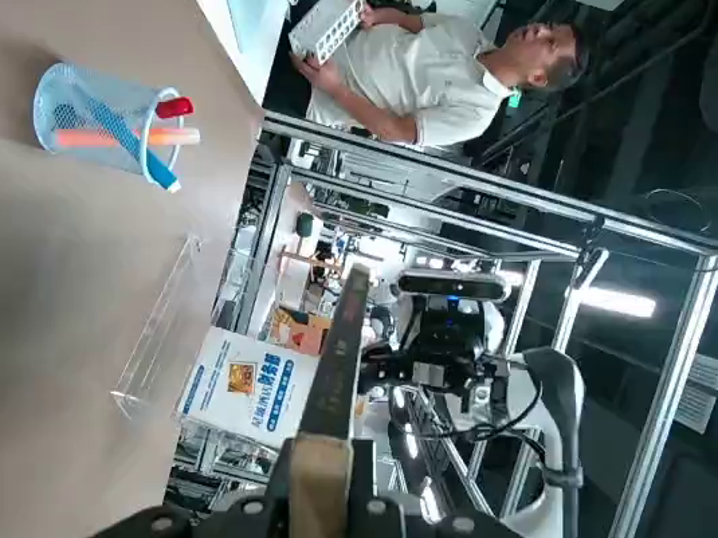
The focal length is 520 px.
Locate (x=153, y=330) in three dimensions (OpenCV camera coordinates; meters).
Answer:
(-0.357, 0.108, 0.899)

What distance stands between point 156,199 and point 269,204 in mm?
1124

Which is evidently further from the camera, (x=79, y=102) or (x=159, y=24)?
(x=159, y=24)

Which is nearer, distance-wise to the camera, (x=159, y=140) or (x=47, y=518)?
(x=159, y=140)

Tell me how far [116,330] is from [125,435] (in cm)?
25.7

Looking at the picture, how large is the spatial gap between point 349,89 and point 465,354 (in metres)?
1.32

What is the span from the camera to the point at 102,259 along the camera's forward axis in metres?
0.64

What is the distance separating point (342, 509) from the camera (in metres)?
0.11

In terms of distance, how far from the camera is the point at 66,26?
467 millimetres

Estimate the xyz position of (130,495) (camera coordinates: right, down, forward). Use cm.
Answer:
(-45.1, 44.9, 99.9)

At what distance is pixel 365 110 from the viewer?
168.8 cm

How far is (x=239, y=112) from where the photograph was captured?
1.08 meters

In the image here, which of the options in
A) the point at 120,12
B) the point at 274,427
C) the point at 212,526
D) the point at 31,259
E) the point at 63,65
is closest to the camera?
the point at 212,526

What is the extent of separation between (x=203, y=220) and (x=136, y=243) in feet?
0.97

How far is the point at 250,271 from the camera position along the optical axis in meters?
1.87

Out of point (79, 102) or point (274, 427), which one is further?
point (274, 427)

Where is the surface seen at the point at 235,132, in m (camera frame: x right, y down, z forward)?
(-0.253, -0.279, 1.081)

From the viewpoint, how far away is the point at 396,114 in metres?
1.71

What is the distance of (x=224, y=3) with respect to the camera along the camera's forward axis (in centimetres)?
83.7

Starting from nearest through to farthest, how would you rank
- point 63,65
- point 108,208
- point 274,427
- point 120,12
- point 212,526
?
point 212,526 → point 63,65 → point 120,12 → point 108,208 → point 274,427

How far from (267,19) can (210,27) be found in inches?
12.80

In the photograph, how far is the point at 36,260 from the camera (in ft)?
1.66

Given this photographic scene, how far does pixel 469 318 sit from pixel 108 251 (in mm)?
451
